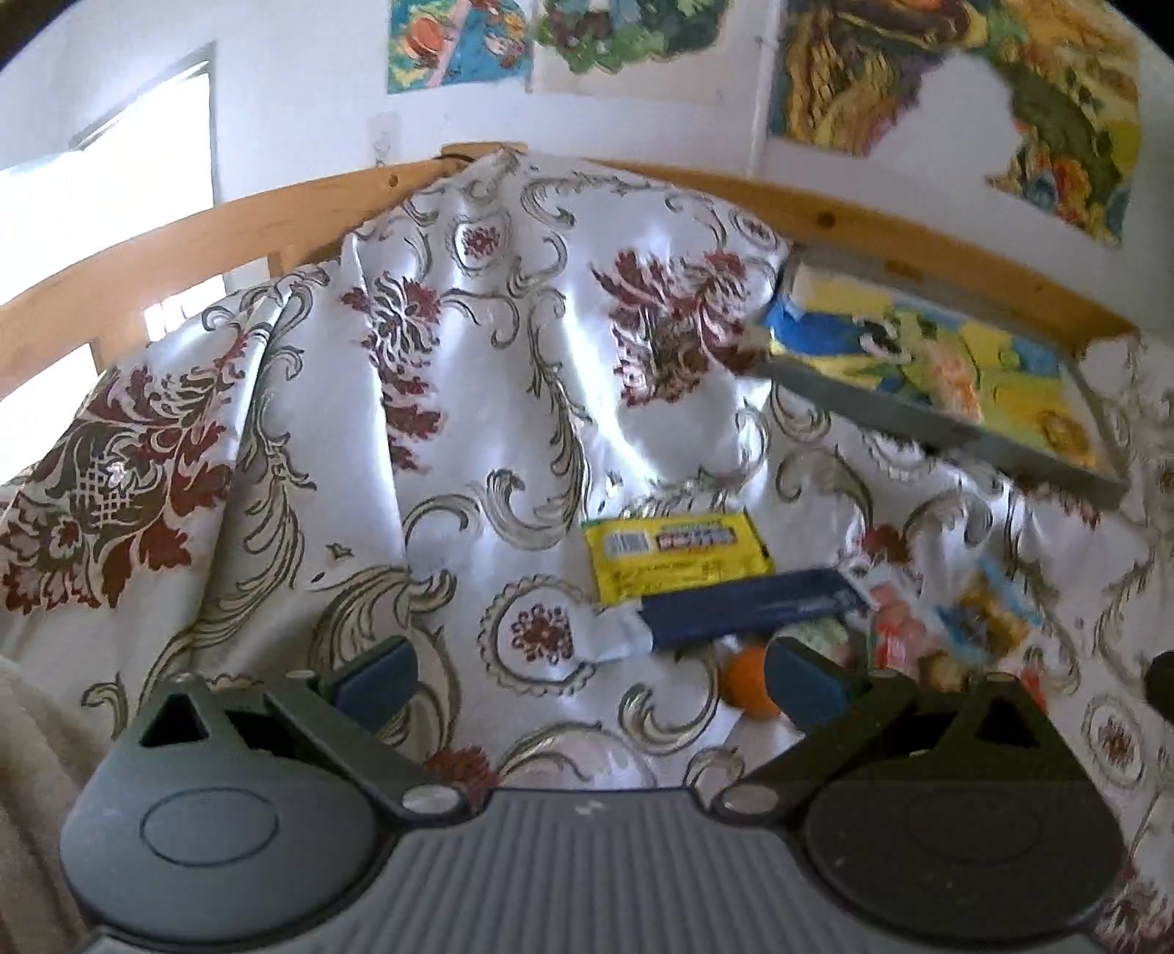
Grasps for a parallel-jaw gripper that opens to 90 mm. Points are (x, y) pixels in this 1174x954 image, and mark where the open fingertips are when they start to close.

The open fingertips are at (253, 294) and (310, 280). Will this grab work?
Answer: No

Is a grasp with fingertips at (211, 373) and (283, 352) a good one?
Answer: Yes

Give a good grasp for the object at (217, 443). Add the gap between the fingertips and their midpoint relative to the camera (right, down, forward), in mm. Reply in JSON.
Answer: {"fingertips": [[206, 388], [274, 371]], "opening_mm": 44, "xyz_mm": [-186, -68, 238]}

